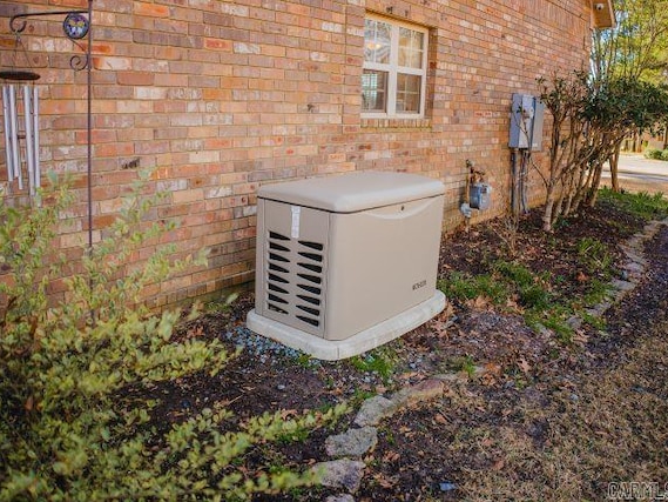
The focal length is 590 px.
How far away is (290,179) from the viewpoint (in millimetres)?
5303

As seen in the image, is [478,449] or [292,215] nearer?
[478,449]

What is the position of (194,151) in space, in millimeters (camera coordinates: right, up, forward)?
(-1050, 750, 4443)

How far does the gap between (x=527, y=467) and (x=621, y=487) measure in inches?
18.6

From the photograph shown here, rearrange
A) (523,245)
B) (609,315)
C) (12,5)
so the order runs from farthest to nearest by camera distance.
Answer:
1. (523,245)
2. (609,315)
3. (12,5)

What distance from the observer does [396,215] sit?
4.21 m

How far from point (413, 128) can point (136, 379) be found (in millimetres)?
4591

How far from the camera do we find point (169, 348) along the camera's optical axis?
7.03 feet

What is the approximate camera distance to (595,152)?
31.5ft

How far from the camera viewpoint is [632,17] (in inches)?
747

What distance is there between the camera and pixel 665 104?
9138 mm

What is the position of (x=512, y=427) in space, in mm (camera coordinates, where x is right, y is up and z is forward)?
(1087, -1072, 3588)

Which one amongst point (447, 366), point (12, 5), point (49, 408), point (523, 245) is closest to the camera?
point (49, 408)

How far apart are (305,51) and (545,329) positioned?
127 inches

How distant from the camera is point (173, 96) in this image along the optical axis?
4228mm

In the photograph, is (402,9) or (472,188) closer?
(402,9)

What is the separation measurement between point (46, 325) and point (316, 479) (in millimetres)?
1211

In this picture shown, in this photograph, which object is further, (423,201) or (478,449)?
(423,201)

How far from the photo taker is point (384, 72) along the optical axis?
21.9 ft

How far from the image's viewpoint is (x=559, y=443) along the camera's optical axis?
11.3 feet

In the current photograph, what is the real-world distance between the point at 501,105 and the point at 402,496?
7.18 m

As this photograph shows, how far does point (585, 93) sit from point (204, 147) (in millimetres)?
7961

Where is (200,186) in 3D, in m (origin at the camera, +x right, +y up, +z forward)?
(-1.03, 0.50, 4.54)
